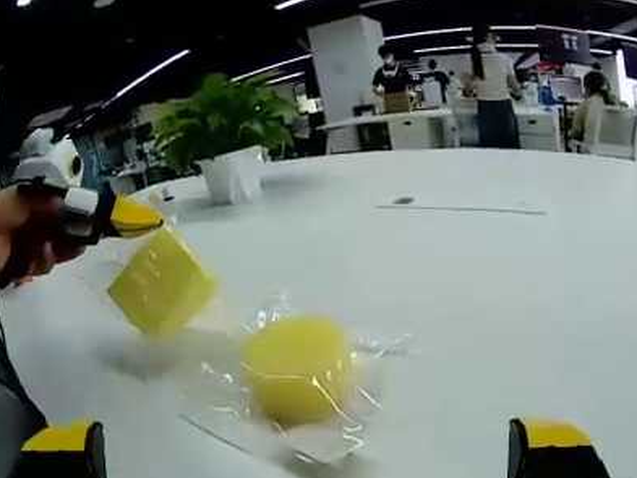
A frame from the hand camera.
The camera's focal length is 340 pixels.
**How far is the spot at pixel (312, 324) from me, looking through this camera?
a) 0.24 metres
b) 0.05 metres
c) 0.11 metres
d) 0.03 metres**
a) 0.24 metres

**At what distance from the camera does the spot at pixel (359, 18) appear?
a) 7.03 metres
b) 4.83 metres**
b) 4.83 metres

**depth from camera for the spot at pixel (420, 294)
a) 0.19 metres
b) 0.32 metres**
b) 0.32 metres

**How far apart, point to point, are the spot at pixel (425, 54) and the spot at pixel (326, 73)?
a) 5.90 metres
b) 3.46 metres
c) 2.02 metres**
c) 2.02 metres

**Camera-to-spot at pixel (341, 51) range?
a) 11.46 metres
b) 5.18 metres
c) 7.71 metres
d) 17.04 metres**
b) 5.18 metres

**Roughly how far is the spot at pixel (136, 156) from the spot at pixel (359, 18) in the actual scene?
a) 3.01 metres
b) 2.02 metres
c) 4.49 metres
d) 1.35 metres**
c) 4.49 metres

**Based on this photo, what's the distance between the spot at pixel (312, 324) and the spot at pixel (341, 51)?
a) 5.94 metres
b) 9.21 metres**
a) 5.94 metres

**How far is the spot at pixel (326, 73) from me, looking through this camera?
a) 5.43 metres
b) 2.65 metres**
a) 5.43 metres

